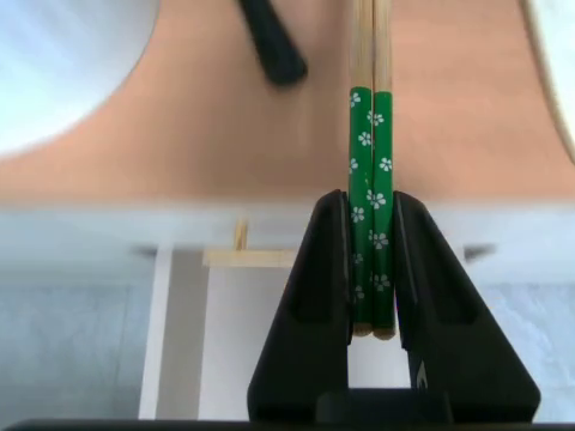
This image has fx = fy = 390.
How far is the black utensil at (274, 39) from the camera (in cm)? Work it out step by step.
Physical size ≈ 1.8 cm
Endpoints: (255, 47), (288, 34)
Apparent size = √((288 - 255)² + (47 - 34)²) = 35 px
Depth = focal length · physical size / apparent size = 390 · 1.8 / 35 = 20.1 cm
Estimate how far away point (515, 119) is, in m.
0.201
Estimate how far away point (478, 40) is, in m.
0.215
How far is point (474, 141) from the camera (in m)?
0.198
